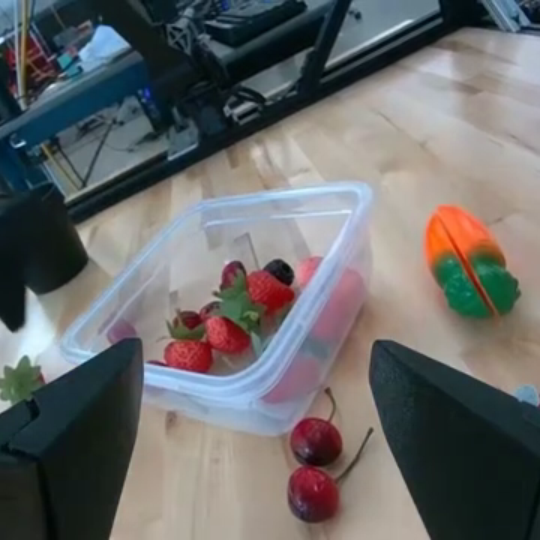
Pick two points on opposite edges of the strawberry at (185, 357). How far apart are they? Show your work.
True span: about 3.1 cm
Endpoints: (164, 357), (212, 357)
Span in pixels = 212 - 164 = 48 px
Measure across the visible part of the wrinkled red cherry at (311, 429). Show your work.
True span: about 2.1 cm
Endpoints: (291, 433), (334, 426)
Span in pixels = sqrt((334 - 291)^2 + (433 - 426)^2) = 44 px
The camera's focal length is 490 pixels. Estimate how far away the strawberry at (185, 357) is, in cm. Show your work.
Distance = focal length * true span / span in pixels = 490 * 3.1 / 48 = 31.6 cm
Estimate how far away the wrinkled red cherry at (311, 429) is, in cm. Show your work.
Distance = focal length * true span / span in pixels = 490 * 2.1 / 44 = 23.4 cm
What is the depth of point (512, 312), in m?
0.255
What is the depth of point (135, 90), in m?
0.976
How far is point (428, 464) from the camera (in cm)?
8.3
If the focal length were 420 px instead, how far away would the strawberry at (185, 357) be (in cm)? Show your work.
Distance = focal length * true span / span in pixels = 420 * 3.1 / 48 = 27.1 cm
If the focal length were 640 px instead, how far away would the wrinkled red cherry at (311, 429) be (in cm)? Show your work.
Distance = focal length * true span / span in pixels = 640 * 2.1 / 44 = 30.5 cm
